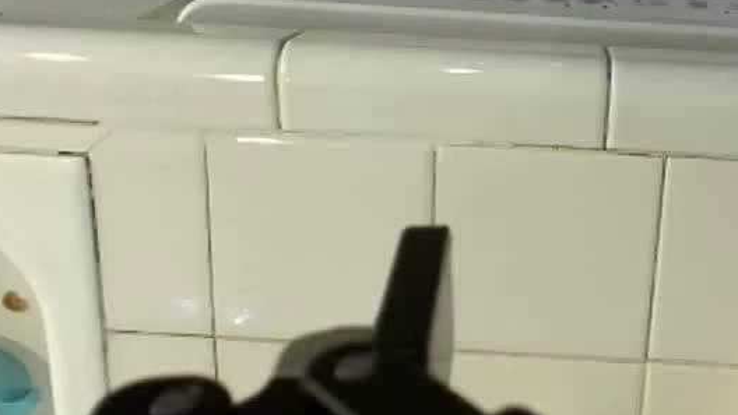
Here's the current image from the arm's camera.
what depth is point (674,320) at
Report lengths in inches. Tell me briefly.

About 19.8 inches from the camera.

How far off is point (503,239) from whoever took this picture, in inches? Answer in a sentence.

The depth is 19.8 inches.

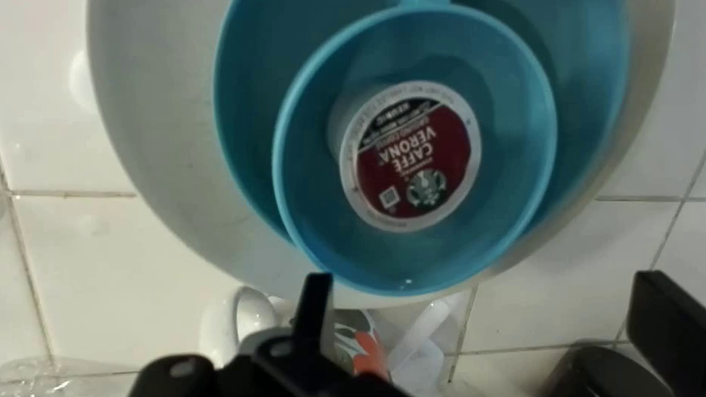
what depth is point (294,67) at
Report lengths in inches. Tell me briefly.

About 7.3 inches from the camera.

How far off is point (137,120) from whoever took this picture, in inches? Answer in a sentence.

The depth is 8.0 inches.

